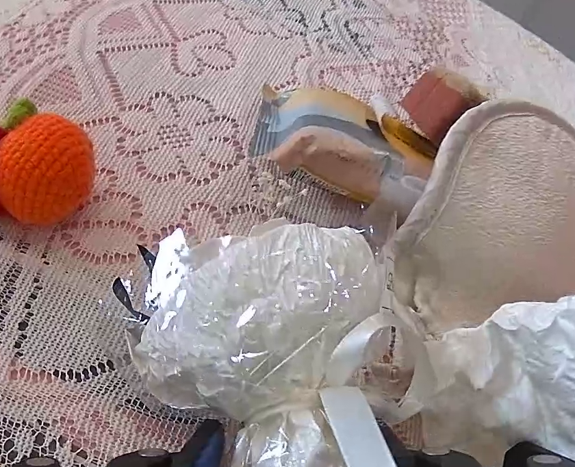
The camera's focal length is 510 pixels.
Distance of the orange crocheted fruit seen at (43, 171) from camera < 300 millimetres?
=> yes
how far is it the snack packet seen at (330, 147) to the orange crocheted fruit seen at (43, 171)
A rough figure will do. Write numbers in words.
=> one hundred seven millimetres
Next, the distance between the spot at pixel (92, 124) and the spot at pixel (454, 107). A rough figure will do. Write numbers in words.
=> one hundred sixty-three millimetres
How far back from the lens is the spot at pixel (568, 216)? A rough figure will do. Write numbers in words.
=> two hundred five millimetres
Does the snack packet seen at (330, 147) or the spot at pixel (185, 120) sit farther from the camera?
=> the spot at pixel (185, 120)
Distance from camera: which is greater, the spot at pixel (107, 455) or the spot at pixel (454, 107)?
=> the spot at pixel (454, 107)
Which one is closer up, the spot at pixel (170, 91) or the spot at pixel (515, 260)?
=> the spot at pixel (515, 260)
